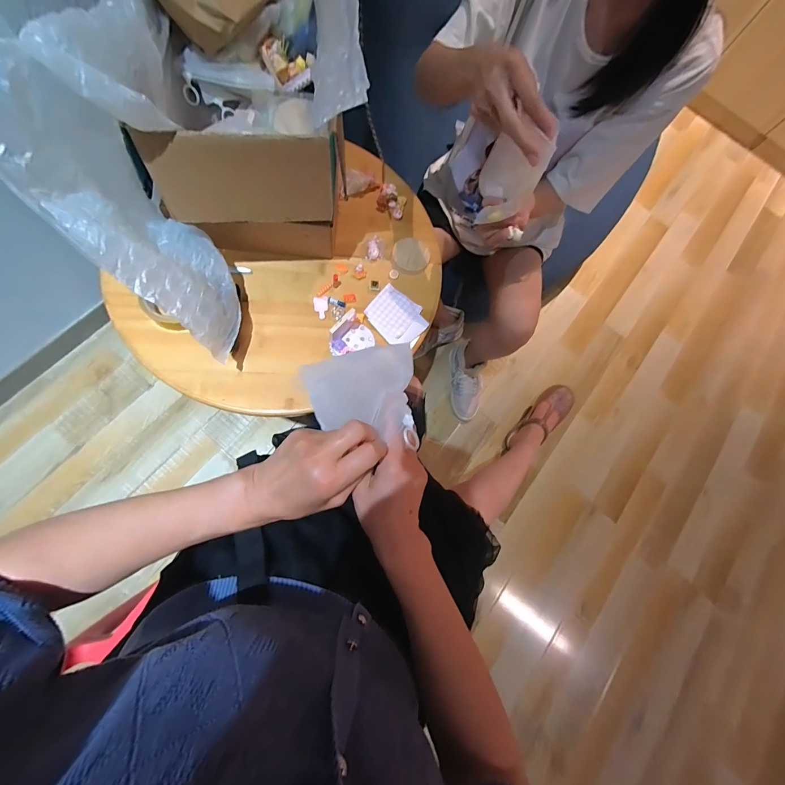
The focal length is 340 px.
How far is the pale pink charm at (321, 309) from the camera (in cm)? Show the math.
Edge pixels: (320, 296), (320, 319)
Real span ~ 4.0 cm
Apparent span = 319 - 296 = 23 px
Depth = focal length * real span / apparent span = 340 * 4.0 / 23 = 59.1 cm
